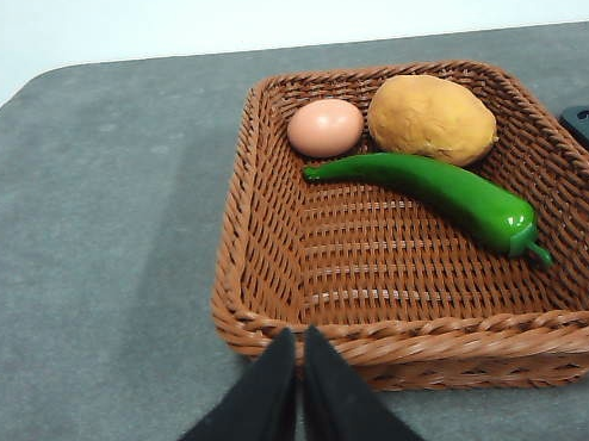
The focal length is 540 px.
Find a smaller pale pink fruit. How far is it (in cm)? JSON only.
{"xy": [327, 128], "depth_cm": 39.7}
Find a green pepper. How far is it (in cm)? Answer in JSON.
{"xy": [446, 191], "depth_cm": 32.0}
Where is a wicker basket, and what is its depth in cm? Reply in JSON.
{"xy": [266, 271], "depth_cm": 26.5}
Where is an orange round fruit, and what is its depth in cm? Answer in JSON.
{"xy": [431, 118], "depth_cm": 35.9}
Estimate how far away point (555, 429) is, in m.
0.228
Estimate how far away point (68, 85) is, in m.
0.636
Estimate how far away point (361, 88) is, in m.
0.427
